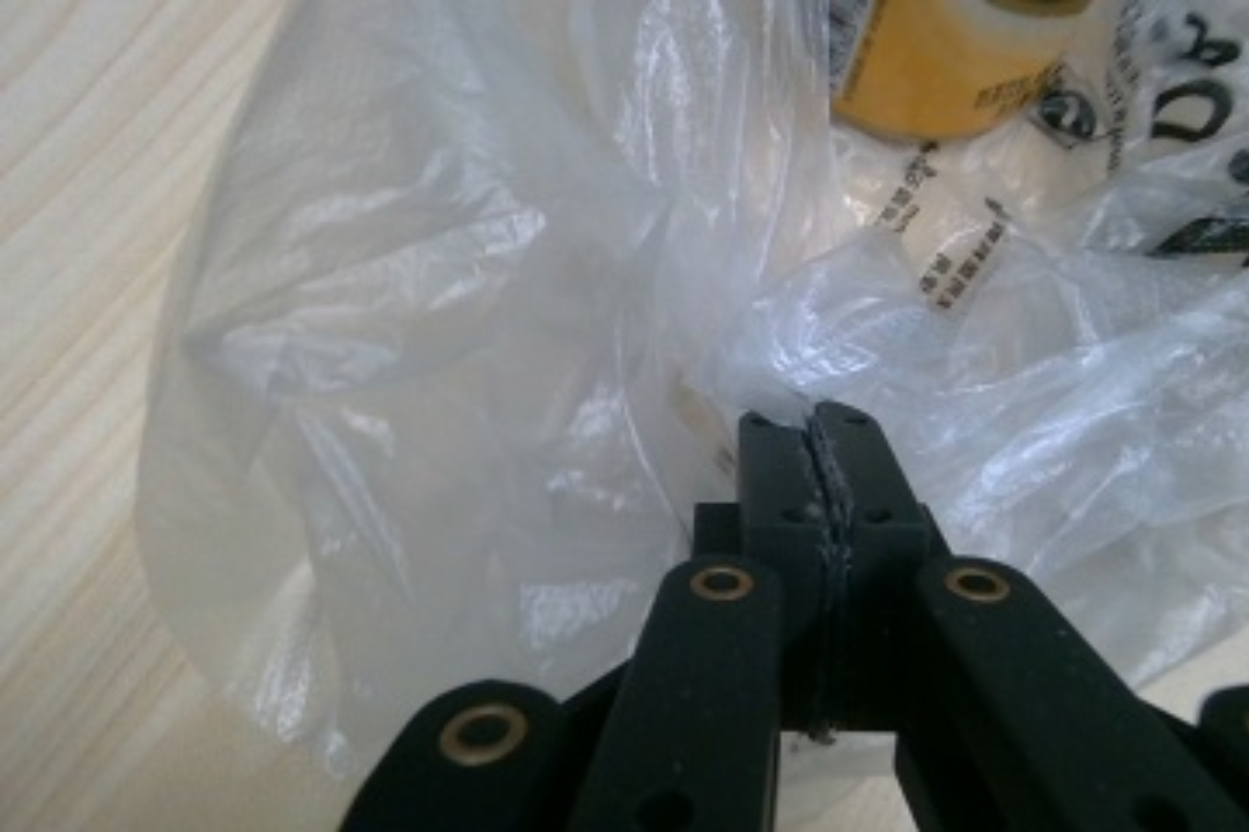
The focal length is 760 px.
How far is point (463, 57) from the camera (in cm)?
14.2
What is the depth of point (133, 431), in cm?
13.2
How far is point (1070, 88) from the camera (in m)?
0.145
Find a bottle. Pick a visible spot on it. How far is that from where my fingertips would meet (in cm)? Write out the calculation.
Where the fingertips would meet: at (799, 466), depth: about 11.4 cm
Bottle: at (941, 64), depth: about 12.6 cm
Ahead = object depth - fingertip depth = 12.6 - 11.4 = 1.2 cm
Right of the fingertips: about 2.5 cm
Down from the fingertips: about -6.7 cm
Distance = sqrt(ahead^2 + right^2 + down^2) = sqrt(1.2^2 + 2.5^2 + (-6.7)^2) = 7.3 cm
